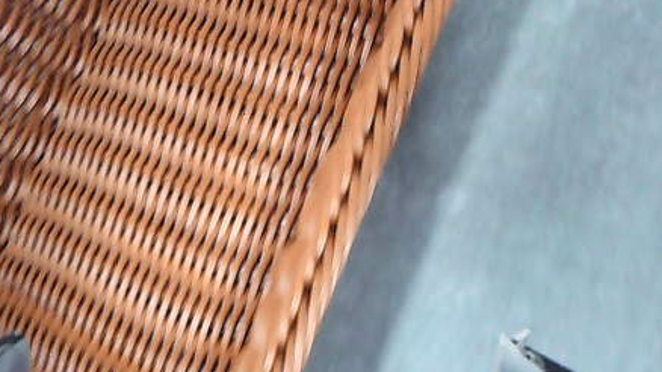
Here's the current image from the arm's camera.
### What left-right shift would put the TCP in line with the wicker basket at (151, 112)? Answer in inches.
left: 2.2

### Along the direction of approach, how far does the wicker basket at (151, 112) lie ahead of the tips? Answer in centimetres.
17.8

